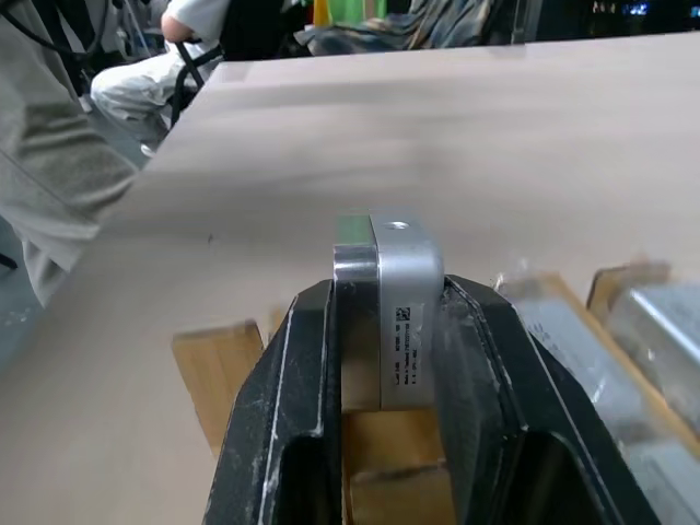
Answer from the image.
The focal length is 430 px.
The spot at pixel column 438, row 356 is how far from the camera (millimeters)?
Around 86 millimeters.
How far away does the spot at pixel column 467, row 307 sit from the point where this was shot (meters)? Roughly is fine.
Around 0.08 meters.
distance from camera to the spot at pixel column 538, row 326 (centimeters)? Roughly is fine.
Around 12 centimeters.
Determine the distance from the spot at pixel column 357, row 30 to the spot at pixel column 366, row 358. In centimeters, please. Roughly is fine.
Around 135 centimeters.
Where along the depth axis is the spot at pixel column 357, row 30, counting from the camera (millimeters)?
Around 1251 millimeters.
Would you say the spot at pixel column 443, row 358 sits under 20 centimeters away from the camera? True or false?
True.
